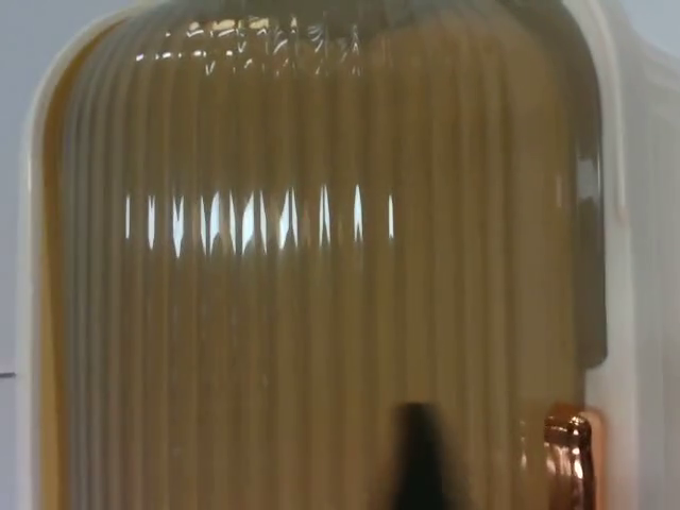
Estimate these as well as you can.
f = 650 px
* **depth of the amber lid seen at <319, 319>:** 16 cm
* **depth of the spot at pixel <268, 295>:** 16 cm
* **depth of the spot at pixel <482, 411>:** 16 cm
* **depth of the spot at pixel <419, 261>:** 16 cm
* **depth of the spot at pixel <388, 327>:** 16 cm
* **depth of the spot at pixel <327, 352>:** 16 cm
